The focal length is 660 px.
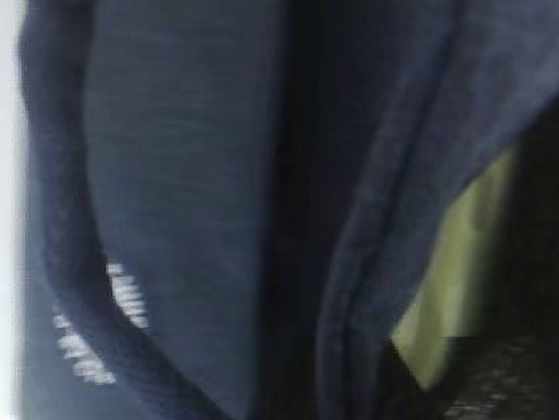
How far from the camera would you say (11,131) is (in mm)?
241

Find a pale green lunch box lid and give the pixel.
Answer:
(459, 261)

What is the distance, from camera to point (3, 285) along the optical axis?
25.0cm

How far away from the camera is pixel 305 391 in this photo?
0.094 meters

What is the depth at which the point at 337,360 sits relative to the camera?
0.103 meters

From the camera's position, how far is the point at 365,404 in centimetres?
9.1

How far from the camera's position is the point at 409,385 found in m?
0.096
